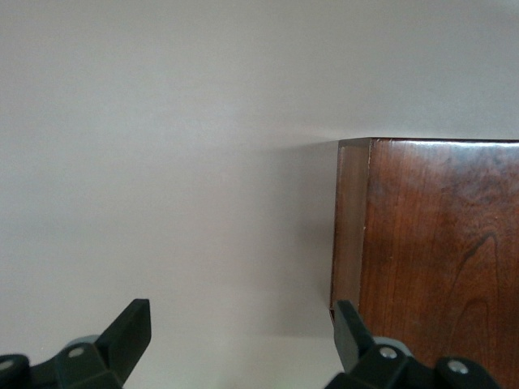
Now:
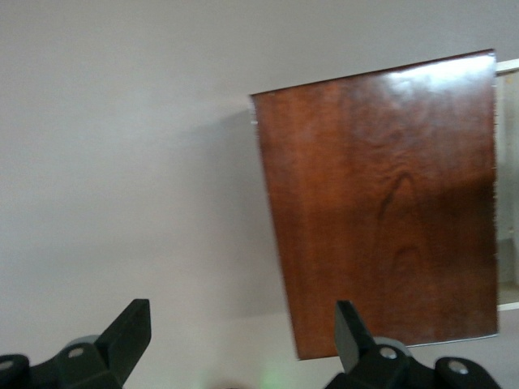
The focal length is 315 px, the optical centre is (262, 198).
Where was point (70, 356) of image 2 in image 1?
on the gripper
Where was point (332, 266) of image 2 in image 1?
[407, 303]
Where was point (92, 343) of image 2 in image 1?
on the gripper
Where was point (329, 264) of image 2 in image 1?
[404, 301]
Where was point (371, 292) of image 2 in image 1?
[436, 335]
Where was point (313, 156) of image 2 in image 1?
[414, 201]
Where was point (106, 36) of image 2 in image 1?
[211, 49]
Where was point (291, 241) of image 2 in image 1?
[375, 274]
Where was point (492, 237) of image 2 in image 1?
out of view
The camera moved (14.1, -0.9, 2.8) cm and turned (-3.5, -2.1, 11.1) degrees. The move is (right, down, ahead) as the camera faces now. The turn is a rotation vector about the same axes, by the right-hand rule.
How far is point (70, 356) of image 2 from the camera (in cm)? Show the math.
Match in image 1: it moves with the camera, so can't triangulate
Estimated depth: about 10.6 cm
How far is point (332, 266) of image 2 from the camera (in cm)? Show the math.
Match in image 1: (407, 303)
Lens distortion: small
Without the rotation = (407, 303) rotated by (3.5, 2.1, -11.1) degrees = (435, 253)
Disparity in x = 435 - 332 = 103 px
Pixels from centre = 435 - 262 = 173 px
Depth = (focal length * move right - pixels from centre * move ahead) / disparity = (315 * 14.1 - 173 * 2.8) / 103 = (4441.5 - 484.4) / 103 = 3957.1 / 103 = 38.4 cm
